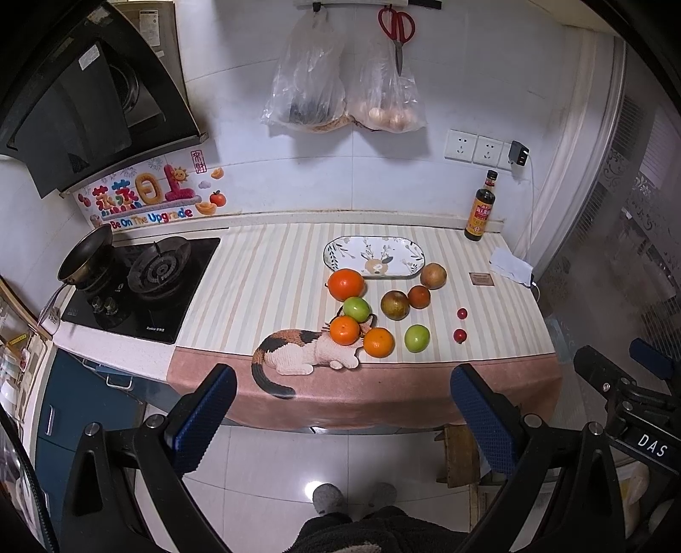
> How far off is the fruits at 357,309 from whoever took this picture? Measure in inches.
Somewhere near 22.1 inches.
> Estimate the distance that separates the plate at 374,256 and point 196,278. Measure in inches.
roughly 20.4 inches
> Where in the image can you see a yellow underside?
No yellow underside in view, so I can't say.
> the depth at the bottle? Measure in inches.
Maybe 26.9 inches.
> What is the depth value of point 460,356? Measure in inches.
Approximately 20.7 inches.
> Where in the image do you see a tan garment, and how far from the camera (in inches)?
The camera can't see the tan garment from here.
